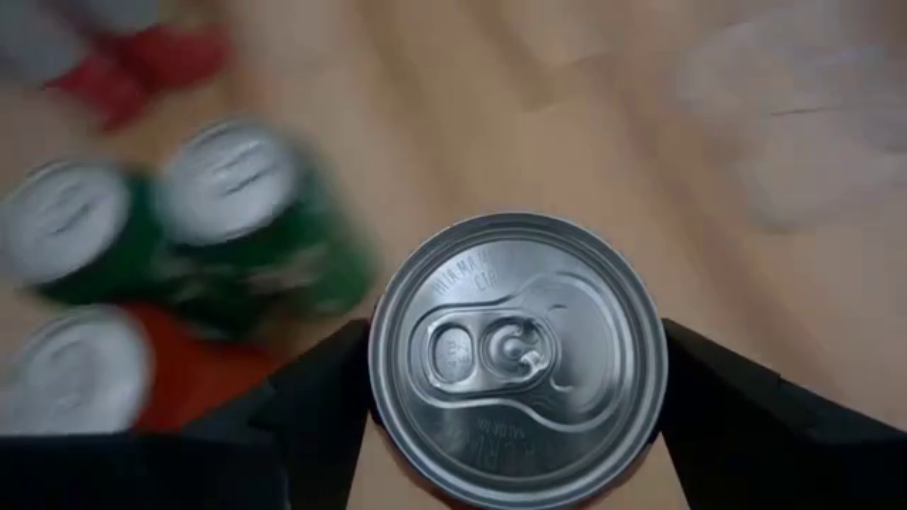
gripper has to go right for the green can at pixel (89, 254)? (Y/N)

N.

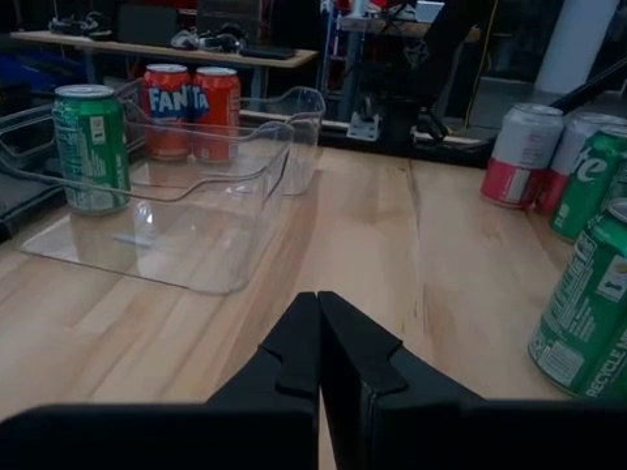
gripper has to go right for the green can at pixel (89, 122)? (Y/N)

N.

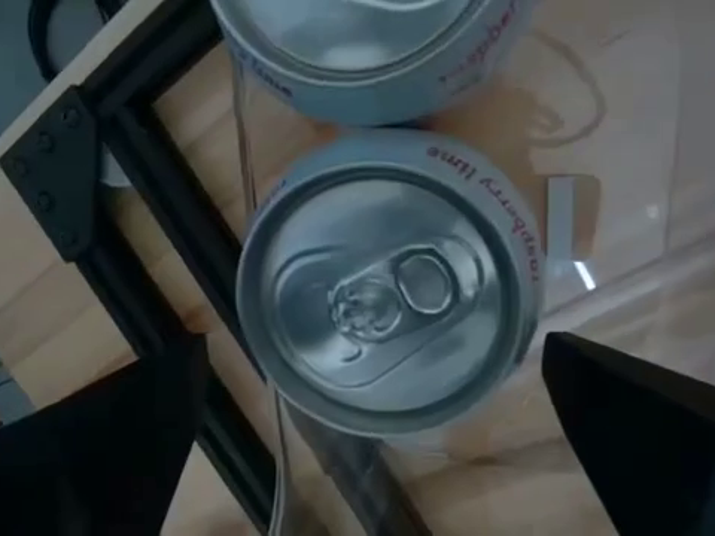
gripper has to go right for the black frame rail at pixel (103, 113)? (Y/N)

N.

